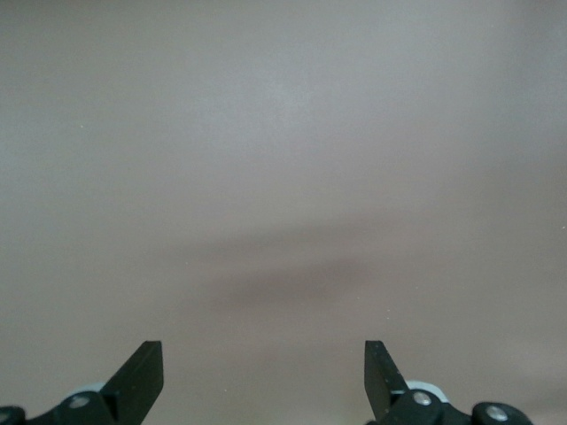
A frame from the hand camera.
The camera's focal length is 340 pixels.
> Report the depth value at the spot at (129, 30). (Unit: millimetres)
538 millimetres.
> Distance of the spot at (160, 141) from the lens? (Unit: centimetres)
56.9 centimetres.
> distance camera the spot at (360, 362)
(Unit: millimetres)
643 millimetres.
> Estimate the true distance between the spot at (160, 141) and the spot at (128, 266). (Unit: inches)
9.0 inches.
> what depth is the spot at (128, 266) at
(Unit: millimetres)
606 millimetres.
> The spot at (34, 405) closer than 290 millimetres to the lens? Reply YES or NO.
NO.
